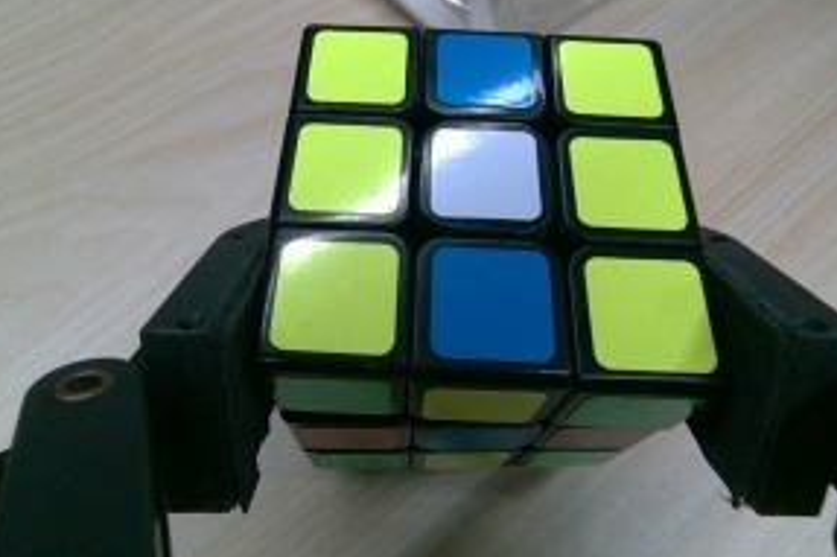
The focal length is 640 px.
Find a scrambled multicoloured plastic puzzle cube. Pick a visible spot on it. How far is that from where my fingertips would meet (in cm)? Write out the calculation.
Where the fingertips would meet: at (471, 275), depth ≈ 11.4 cm
Scrambled multicoloured plastic puzzle cube: at (488, 328), depth ≈ 6.8 cm
Forward = object depth - fingertip depth = 6.8 - 11.4 = -4.6 cm
Right of the fingertips ≈ -0.2 cm
Down from the fingertips ≈ 0.3 cm
Straight-line distance = √(forward² + right² + down²) = √((-4.6)² + (-0.2)² + 0.3²) = 4.6 cm
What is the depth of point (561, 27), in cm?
19.9
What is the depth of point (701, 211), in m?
0.166
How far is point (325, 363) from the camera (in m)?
0.067
